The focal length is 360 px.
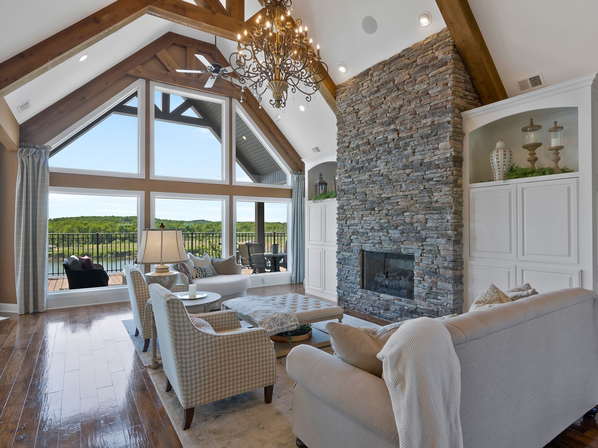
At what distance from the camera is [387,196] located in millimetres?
4978

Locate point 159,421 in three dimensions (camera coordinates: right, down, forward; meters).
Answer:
(-0.94, 1.34, 2.44)

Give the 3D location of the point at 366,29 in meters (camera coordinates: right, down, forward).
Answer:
(0.89, -2.59, 4.78)

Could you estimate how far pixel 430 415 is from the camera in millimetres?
1332

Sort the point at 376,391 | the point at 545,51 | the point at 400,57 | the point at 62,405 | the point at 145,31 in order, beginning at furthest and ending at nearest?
1. the point at 145,31
2. the point at 400,57
3. the point at 545,51
4. the point at 62,405
5. the point at 376,391

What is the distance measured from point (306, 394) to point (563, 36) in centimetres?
408

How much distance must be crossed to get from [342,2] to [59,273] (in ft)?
19.9

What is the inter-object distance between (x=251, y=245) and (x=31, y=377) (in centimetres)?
491

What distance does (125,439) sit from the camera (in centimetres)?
223

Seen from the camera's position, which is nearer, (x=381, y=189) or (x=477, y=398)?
(x=477, y=398)

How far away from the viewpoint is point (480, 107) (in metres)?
4.10

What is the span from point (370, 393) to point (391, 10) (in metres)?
4.46

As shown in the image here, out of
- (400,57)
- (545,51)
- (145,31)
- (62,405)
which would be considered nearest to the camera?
(62,405)

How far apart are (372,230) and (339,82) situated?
2520 mm

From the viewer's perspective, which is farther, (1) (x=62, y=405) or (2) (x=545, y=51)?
(2) (x=545, y=51)

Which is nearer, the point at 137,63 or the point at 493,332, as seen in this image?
the point at 493,332

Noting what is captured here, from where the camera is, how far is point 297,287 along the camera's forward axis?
24.8 ft

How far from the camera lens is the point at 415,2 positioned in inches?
164

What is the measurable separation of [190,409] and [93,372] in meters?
1.46

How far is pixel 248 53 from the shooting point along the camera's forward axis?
6.83 metres

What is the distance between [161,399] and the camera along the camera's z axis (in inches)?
108

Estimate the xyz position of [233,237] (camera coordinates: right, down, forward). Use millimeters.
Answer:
(-1331, 268, 7335)

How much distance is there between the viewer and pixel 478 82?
4.29 metres
